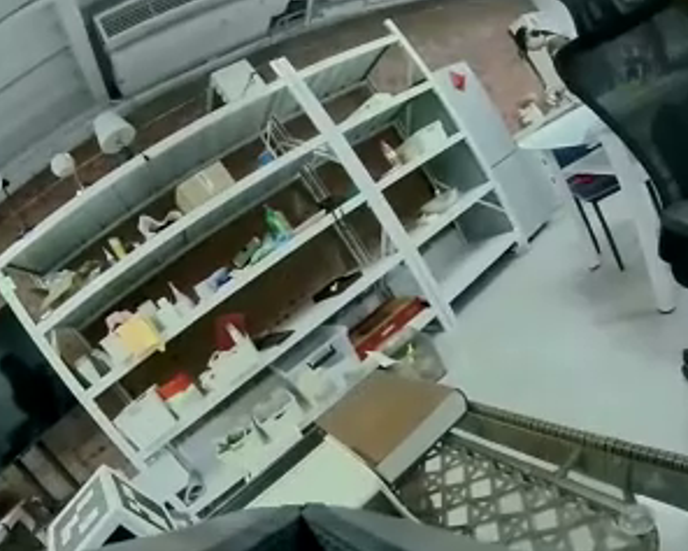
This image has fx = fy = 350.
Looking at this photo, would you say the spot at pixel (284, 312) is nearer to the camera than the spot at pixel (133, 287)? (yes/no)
no
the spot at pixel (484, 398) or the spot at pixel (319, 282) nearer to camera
spot at pixel (484, 398)
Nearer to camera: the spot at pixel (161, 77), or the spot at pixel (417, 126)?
spot at pixel (161, 77)
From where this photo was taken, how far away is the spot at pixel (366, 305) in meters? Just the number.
2.66
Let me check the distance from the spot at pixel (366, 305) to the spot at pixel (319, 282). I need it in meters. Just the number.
0.40
